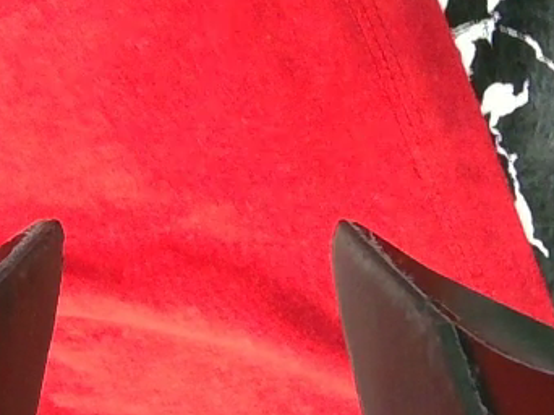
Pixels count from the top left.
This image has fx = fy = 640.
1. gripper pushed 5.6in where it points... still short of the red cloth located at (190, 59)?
No.
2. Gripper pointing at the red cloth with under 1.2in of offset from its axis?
Yes.
